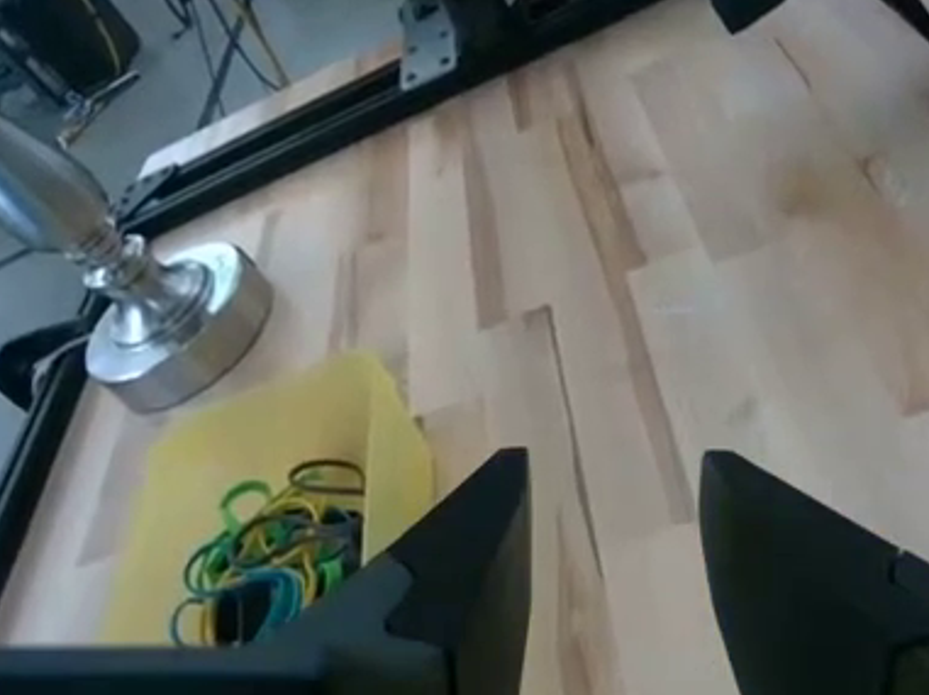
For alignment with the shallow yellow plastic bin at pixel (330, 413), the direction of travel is left.
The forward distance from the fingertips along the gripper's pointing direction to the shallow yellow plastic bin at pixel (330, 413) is 25 centimeters.
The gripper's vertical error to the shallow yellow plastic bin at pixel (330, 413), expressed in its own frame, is 11 centimeters down.
